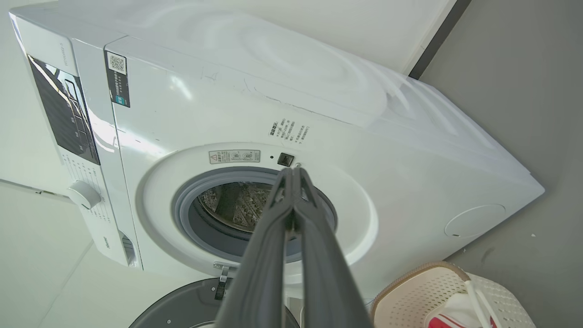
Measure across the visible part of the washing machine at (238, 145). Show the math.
Real span ≈ 84.2 cm
Edges: (50, 127), (530, 173)
Span in pixels = √((530 − 50)² + (173 − 127)²) = 482 px
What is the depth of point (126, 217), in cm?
45.4
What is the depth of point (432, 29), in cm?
73.7
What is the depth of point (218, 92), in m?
0.274
